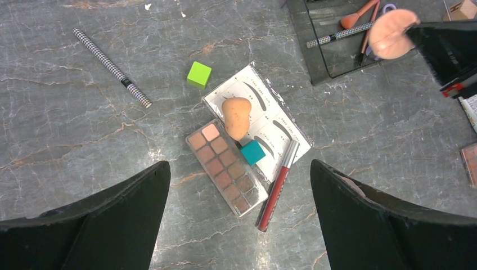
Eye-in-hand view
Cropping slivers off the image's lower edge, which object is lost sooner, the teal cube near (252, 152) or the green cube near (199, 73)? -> the teal cube
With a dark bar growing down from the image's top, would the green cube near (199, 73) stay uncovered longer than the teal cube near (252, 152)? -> no
